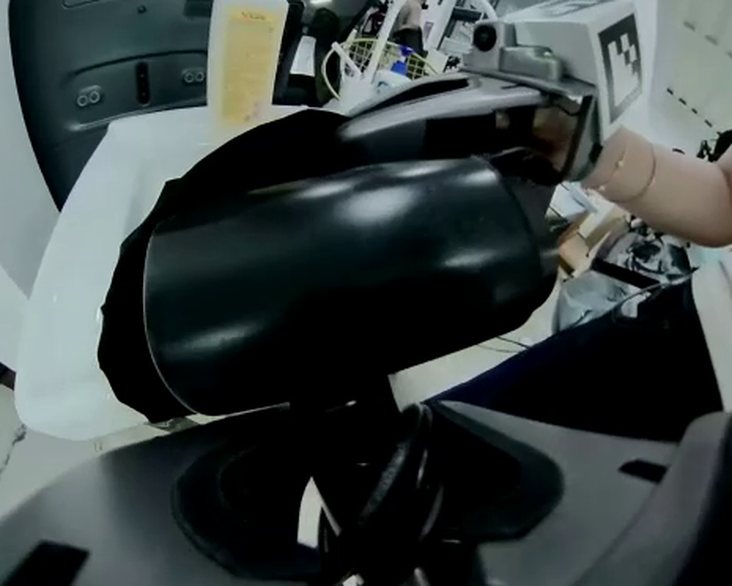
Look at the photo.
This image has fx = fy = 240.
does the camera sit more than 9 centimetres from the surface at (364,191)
Nope
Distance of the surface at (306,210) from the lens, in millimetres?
Around 64 millimetres
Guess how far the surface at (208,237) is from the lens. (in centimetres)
Around 6.2 centimetres
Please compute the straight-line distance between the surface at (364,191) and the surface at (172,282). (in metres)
Around 0.063 metres
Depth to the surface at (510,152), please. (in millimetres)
Around 105 millimetres
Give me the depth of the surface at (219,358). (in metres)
Around 0.062 metres
